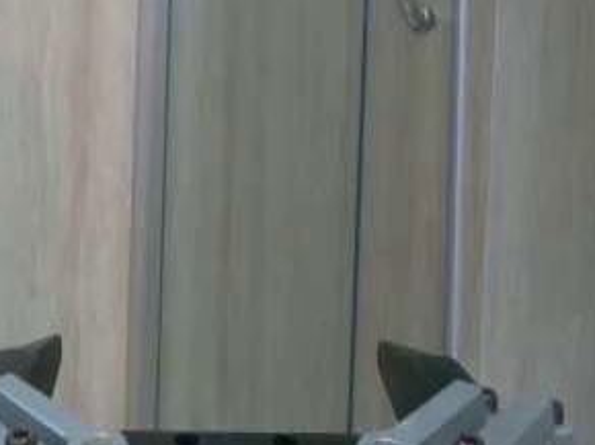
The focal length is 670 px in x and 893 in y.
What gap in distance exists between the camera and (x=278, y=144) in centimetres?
74.1

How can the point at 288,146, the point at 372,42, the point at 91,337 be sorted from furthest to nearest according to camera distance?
the point at 91,337, the point at 288,146, the point at 372,42

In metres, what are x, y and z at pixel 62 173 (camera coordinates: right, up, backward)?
(-0.309, 0.048, -0.839)

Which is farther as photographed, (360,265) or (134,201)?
(134,201)

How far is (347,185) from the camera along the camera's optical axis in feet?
2.169

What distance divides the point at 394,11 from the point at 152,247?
1.435ft

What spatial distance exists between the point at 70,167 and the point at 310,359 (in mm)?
375

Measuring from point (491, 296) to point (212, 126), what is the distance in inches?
32.82

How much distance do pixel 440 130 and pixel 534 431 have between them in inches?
19.15

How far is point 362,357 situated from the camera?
0.660 meters

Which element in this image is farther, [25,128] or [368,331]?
[25,128]

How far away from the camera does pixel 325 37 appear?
2.241ft

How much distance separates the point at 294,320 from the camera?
0.726 meters

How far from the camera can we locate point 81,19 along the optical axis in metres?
0.836

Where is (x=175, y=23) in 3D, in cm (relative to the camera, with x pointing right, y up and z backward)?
(-16.7, 20.4, -88.0)

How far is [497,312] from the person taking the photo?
1.466 metres

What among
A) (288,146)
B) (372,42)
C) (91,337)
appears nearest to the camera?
(372,42)

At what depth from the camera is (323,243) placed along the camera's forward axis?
2.271 feet

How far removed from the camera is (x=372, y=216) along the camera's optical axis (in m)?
0.650

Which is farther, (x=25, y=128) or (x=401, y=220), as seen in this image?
(x=25, y=128)

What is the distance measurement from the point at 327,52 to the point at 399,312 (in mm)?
204

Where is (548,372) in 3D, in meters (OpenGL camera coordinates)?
(0.466, -0.207, -1.388)

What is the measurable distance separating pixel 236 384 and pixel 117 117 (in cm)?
31.6
